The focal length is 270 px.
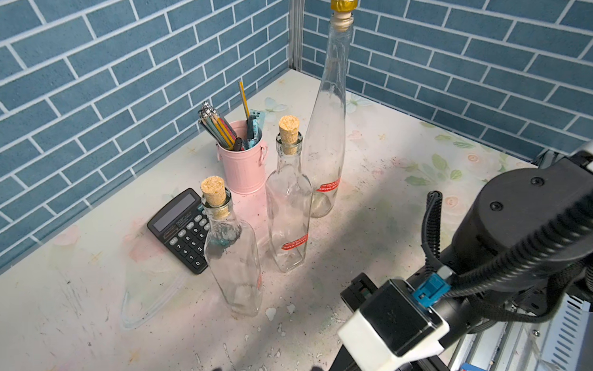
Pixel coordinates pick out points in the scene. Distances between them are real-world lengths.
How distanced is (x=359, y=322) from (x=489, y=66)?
2.374 feet

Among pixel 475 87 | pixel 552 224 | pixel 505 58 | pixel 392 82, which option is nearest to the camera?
pixel 552 224

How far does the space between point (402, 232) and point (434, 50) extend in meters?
0.445

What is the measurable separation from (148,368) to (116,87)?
0.504 m

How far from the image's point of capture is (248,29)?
759mm

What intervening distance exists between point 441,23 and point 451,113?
7.93 inches

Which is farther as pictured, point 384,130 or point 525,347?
point 384,130

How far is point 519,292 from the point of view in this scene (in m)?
0.181

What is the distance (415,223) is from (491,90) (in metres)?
0.371

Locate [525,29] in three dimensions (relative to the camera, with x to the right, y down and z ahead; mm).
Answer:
(442, -279, 621)

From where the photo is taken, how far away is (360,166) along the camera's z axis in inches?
25.92

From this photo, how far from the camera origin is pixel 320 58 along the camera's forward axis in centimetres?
91.4

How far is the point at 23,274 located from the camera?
0.450 m

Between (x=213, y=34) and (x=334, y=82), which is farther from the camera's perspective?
(x=213, y=34)

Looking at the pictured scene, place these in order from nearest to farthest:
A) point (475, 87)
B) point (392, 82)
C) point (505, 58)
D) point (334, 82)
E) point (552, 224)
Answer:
1. point (552, 224)
2. point (334, 82)
3. point (505, 58)
4. point (475, 87)
5. point (392, 82)

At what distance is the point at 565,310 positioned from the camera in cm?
45.7

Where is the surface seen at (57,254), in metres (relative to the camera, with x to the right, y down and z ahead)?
(-0.491, 0.130, 0.480)

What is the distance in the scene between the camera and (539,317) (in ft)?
0.619

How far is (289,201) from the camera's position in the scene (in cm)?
35.6

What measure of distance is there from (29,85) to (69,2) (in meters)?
0.141

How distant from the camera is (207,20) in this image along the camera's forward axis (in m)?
0.645

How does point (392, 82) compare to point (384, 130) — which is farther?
point (392, 82)

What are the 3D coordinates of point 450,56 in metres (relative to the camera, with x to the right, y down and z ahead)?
(0.354, -0.277, 0.714)
